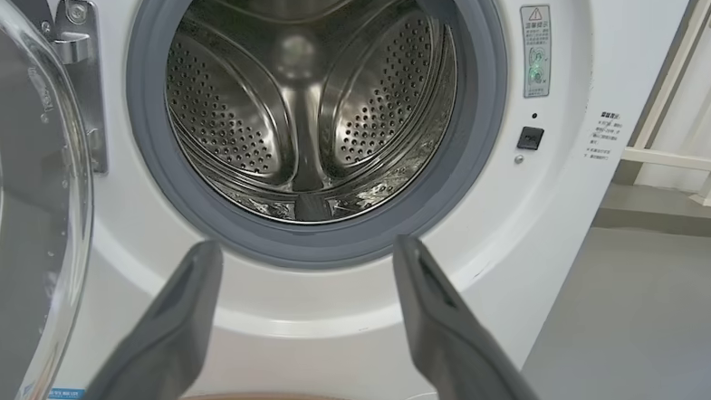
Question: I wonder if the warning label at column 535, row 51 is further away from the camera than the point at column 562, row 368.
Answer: no

